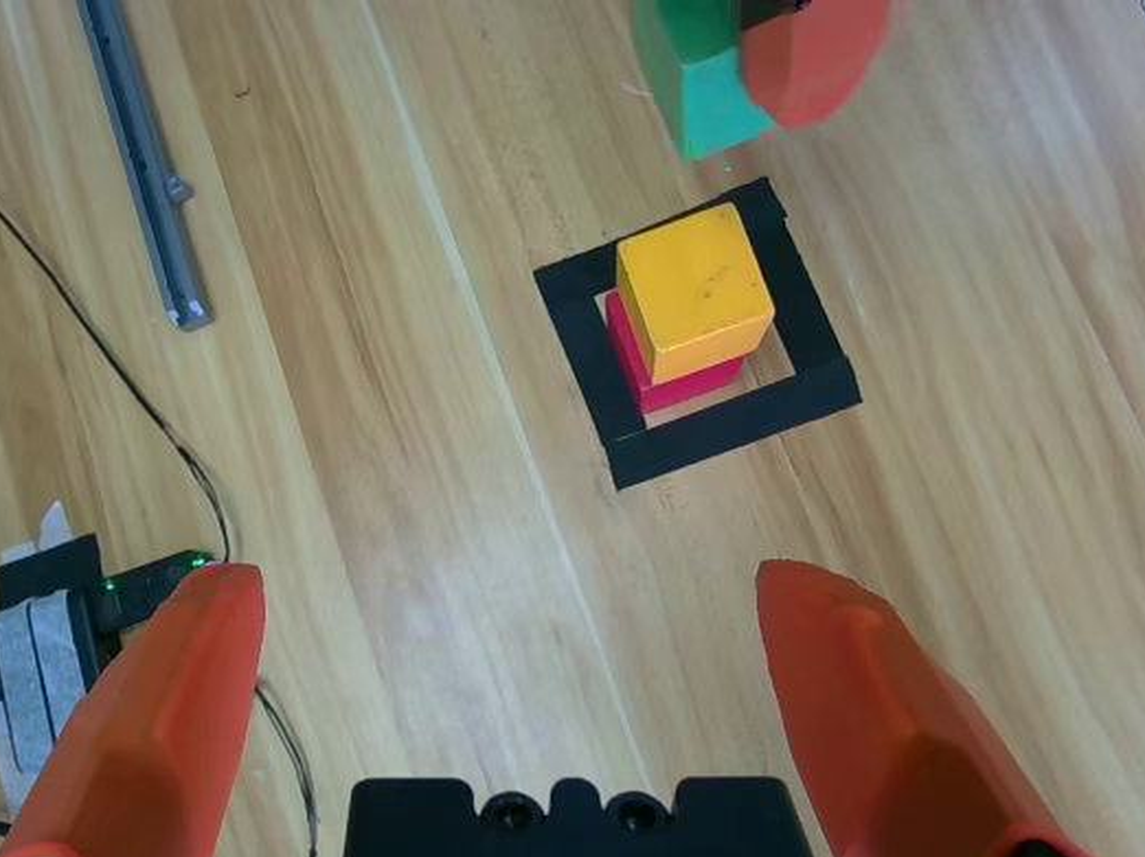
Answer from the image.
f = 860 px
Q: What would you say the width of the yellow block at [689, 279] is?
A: 4.3 cm or so.
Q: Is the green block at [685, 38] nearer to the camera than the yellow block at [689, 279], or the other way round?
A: The green block is closer to the camera.
